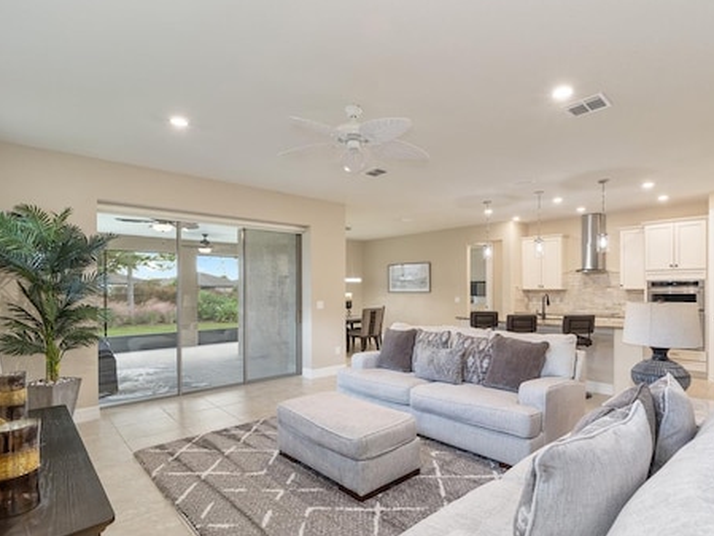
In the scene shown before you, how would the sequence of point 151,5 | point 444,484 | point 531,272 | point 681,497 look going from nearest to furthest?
point 681,497 < point 151,5 < point 444,484 < point 531,272

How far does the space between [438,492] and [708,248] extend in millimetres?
5849

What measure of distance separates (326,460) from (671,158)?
453cm

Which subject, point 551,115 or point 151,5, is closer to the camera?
point 151,5

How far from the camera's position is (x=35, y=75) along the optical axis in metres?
3.08

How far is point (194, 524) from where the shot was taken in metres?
2.43

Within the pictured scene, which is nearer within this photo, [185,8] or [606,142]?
[185,8]

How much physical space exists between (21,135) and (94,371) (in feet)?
7.65

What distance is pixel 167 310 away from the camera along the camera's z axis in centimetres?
554

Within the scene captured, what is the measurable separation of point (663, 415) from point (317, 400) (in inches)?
93.9

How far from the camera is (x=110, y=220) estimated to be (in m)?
5.36

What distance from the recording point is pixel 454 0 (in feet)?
6.72

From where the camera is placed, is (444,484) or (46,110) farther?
(46,110)

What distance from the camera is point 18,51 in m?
2.80

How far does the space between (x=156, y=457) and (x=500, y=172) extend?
14.7ft

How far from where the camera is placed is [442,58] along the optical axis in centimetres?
254

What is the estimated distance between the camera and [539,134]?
12.0ft

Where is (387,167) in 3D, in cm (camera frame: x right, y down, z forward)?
(39, -114, 488)

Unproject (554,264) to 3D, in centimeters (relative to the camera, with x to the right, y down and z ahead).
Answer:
(386, -5, 769)

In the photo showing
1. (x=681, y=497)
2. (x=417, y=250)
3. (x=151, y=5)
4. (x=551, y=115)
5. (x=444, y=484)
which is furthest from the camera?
(x=417, y=250)

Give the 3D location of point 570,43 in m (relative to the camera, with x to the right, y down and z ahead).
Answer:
(1.22, -1.27, 2.32)

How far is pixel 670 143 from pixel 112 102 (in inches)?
190

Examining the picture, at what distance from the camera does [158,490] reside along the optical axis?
289 centimetres
